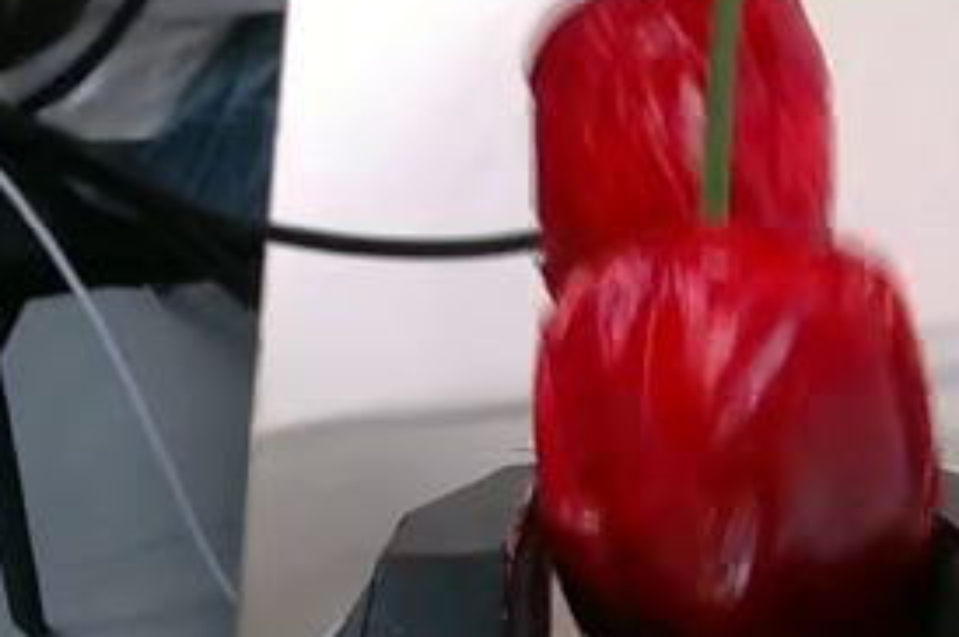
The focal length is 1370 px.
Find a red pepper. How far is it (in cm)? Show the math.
Location: (736, 414)
Edge pixels: (540, 474), (936, 474)
Size in pixels = 936 - 540 = 396 px
Physical size ≈ 2.4 cm
Depth = focal length × physical size / size in pixels = 1370 × 2.4 / 396 = 8.3 cm
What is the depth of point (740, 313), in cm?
7.7
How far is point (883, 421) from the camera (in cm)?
8.0
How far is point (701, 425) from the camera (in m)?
0.08
